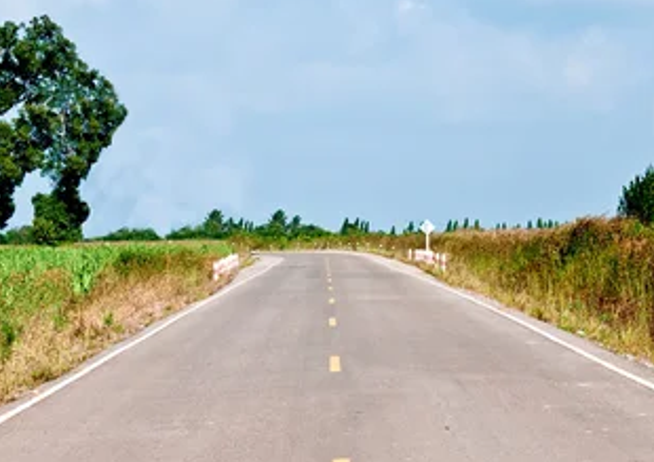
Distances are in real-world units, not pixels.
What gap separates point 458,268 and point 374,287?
35.7ft

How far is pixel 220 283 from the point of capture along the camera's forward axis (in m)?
43.9

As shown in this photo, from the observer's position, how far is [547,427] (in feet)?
34.9

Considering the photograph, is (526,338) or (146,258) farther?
(146,258)

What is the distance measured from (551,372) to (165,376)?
5.25 metres

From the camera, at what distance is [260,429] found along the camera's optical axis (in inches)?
427

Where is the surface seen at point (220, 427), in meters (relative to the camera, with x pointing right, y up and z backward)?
(-1.05, -1.95, -11.03)

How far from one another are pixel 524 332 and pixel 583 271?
24.7ft

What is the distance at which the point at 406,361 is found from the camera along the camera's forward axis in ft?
52.9

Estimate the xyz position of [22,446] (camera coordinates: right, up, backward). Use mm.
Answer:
(-2832, -2005, -10420)

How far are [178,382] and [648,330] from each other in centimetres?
998

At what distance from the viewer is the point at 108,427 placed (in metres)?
11.3

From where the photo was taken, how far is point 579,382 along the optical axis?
13.9 m

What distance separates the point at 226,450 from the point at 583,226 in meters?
22.5

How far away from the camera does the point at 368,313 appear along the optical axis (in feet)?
84.8

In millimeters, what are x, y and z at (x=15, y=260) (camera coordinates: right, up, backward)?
(-8199, -790, -29703)

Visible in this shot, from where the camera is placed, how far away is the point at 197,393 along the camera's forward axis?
1349 cm

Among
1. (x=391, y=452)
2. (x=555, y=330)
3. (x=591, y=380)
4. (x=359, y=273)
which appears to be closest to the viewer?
(x=391, y=452)

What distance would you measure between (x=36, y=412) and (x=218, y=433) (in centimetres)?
280

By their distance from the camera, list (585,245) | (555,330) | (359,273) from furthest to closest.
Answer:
(359,273) > (585,245) > (555,330)

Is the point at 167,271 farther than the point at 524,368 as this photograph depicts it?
Yes

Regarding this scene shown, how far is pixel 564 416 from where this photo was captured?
1127cm

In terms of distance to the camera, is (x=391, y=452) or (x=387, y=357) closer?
(x=391, y=452)
